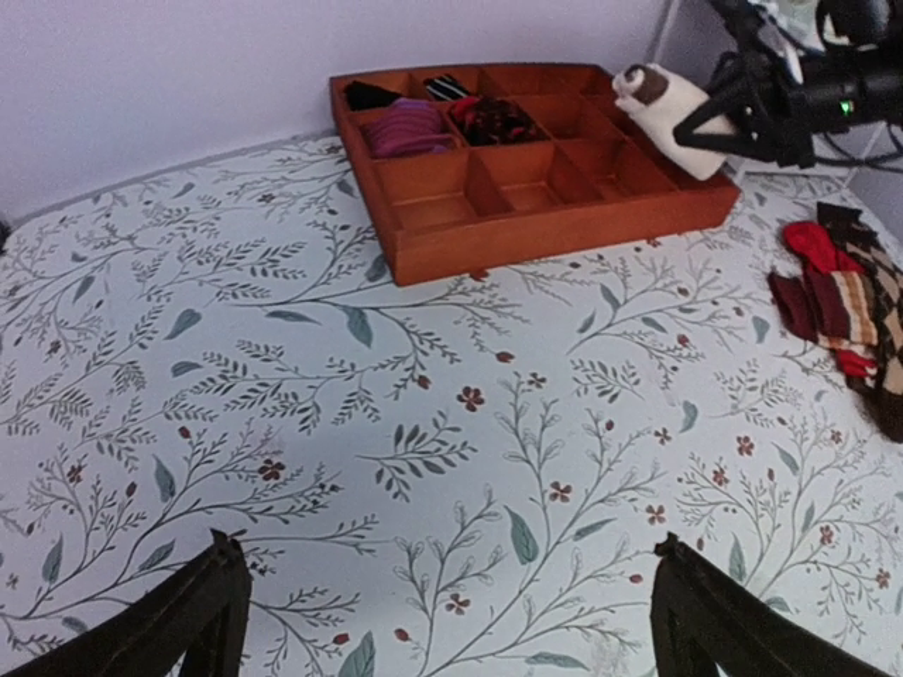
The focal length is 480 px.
Q1. To center the orange-red divided tray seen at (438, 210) on the gripper's axis, what sideways and vertical motion is required?
A1. 0.009m left and 0.009m up to line up with the orange-red divided tray.

Q2. Please estimate how far the orange-red divided tray lies ahead of the gripper tips along its pointing axis.
A2. Approximately 0.336m.

